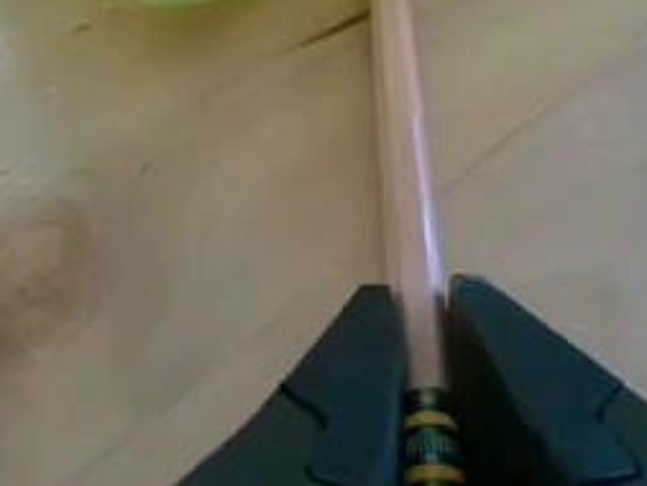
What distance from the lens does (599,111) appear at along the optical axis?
0.13m

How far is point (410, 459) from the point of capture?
8.4 cm

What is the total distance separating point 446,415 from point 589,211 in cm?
4.7

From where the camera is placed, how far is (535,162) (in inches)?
4.90

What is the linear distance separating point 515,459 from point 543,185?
6.0cm

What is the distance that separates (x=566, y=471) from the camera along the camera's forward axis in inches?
2.41

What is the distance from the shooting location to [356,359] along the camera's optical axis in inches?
3.26

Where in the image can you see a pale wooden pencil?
(395, 95)

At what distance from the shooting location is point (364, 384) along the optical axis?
77mm

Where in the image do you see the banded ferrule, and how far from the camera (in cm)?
[433,448], 8.5 cm

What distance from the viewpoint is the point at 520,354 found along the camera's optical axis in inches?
3.23

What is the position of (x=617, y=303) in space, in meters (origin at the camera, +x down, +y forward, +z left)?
(0.008, 0.110, -0.038)

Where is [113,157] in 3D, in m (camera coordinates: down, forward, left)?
(-0.013, 0.126, 0.032)

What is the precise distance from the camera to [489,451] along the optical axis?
7.7 centimetres

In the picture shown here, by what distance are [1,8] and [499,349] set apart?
11.5cm
